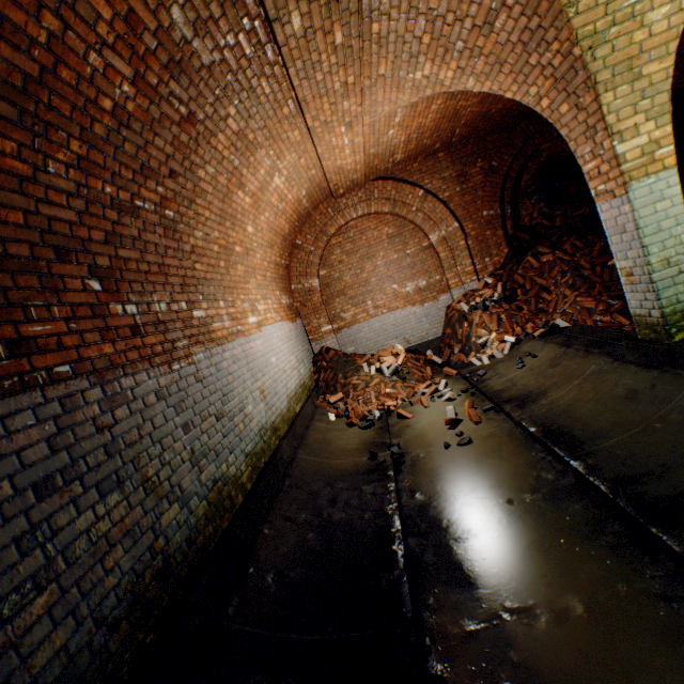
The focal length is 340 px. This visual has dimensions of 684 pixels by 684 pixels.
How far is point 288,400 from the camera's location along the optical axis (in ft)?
19.3

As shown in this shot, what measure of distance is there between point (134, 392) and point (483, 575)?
292 cm

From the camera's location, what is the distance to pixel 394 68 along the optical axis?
4234 mm

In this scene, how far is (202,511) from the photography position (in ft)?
9.36

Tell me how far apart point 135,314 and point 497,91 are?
15.2 feet

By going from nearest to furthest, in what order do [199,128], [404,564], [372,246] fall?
[404,564] → [199,128] → [372,246]

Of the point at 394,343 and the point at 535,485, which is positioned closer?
the point at 535,485

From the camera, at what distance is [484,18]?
10.7 feet

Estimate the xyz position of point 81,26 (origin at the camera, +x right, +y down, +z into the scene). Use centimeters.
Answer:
(-158, -191, 207)

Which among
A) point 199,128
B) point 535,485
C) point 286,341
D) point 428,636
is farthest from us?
point 286,341

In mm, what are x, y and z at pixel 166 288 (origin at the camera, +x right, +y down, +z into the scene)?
(-1709, -525, 3324)

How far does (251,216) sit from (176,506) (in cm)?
438

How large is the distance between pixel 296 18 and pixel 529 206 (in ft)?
24.1

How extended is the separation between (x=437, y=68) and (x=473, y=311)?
15.6 ft

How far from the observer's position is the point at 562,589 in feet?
7.28

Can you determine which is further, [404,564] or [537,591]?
[404,564]

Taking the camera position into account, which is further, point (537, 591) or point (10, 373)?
point (537, 591)

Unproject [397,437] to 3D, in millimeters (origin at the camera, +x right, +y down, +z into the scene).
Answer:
(863, 1499, 5359)

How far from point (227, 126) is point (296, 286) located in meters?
5.08

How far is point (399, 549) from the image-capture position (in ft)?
9.47

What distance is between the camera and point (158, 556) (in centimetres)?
229

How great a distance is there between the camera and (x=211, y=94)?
10.9 feet

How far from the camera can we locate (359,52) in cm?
375
